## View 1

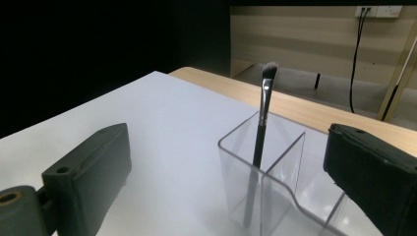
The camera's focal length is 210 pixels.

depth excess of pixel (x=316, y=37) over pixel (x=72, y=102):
48.1 centimeters
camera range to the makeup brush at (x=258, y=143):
18.3 centimeters
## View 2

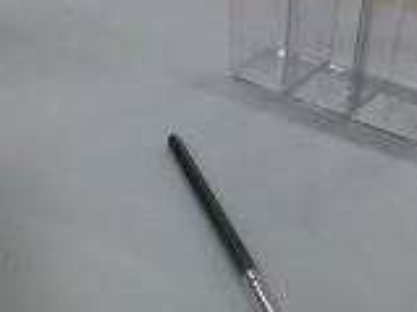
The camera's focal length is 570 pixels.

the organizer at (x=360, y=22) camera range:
28.1 centimeters
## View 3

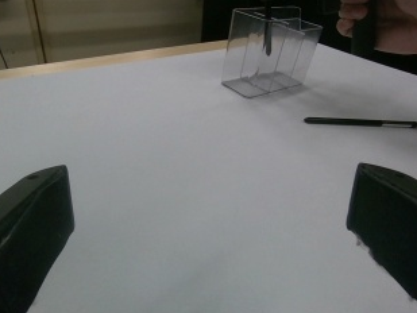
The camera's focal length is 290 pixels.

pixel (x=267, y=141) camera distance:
32.2 centimeters
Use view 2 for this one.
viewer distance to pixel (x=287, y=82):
33.1 centimeters
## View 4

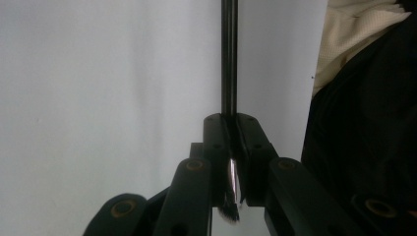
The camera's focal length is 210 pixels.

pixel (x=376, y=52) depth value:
22.4 centimeters
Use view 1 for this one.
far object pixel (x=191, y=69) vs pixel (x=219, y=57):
Pixel (x=219, y=57)
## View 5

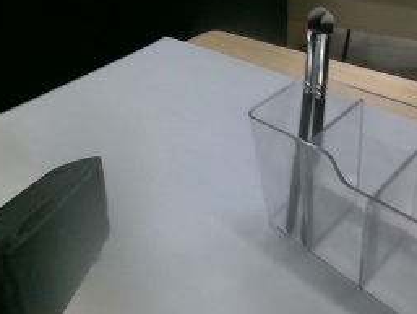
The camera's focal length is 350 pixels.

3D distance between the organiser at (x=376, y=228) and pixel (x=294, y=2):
164.5 centimeters
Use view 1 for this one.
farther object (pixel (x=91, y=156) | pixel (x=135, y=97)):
Pixel (x=135, y=97)
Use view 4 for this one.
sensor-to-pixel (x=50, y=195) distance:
16.9 centimeters
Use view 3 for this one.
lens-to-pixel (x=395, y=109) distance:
43.6 centimeters
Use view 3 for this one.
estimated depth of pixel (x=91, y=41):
142.3 centimeters
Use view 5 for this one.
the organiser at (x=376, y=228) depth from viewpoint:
16.9 centimeters
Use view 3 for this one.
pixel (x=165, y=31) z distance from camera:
168.8 centimeters
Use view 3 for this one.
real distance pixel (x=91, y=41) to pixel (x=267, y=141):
140.0 centimeters
